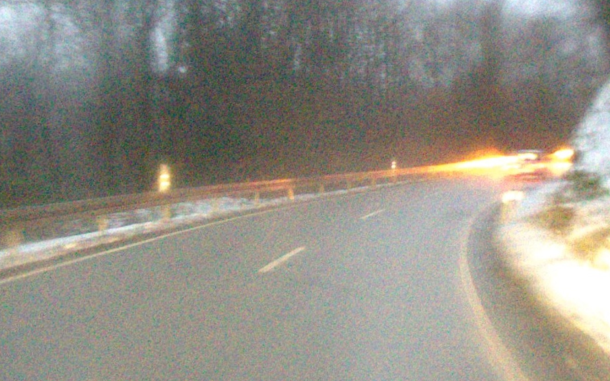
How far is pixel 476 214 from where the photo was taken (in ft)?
89.8

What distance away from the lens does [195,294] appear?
483 inches

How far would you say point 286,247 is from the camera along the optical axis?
1760 cm

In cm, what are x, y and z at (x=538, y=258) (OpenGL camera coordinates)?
(324, -90, -1470)

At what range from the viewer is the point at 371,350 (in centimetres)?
872

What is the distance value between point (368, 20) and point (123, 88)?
1325 cm

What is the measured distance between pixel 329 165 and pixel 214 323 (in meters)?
51.0

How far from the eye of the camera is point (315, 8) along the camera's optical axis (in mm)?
42570

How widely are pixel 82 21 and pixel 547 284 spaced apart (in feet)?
64.3

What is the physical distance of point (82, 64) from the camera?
31.5 m

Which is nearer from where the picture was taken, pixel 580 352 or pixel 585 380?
pixel 585 380

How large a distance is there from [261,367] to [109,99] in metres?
26.3

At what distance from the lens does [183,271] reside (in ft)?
47.7

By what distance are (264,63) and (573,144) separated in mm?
28697

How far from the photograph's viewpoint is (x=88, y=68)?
105ft

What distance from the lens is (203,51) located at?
42783mm

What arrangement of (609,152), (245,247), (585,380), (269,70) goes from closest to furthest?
(585,380) → (609,152) → (245,247) → (269,70)

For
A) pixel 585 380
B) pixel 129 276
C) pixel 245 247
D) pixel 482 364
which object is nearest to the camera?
pixel 585 380

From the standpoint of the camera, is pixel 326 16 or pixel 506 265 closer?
pixel 506 265

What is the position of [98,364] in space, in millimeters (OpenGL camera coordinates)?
(-1507, -1214, -7899)

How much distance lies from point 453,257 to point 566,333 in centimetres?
665

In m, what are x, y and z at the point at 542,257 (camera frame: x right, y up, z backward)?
(3.30, -0.89, -14.74)
